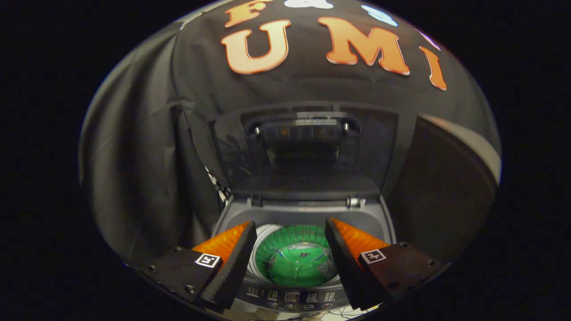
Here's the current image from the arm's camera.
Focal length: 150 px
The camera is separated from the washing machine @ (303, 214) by 299mm.
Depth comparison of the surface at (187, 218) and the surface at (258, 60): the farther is the surface at (187, 218).
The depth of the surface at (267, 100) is 531mm.
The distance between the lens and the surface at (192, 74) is 443mm.
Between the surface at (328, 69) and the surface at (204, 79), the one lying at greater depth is the surface at (204, 79).
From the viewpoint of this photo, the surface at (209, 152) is 691mm away.
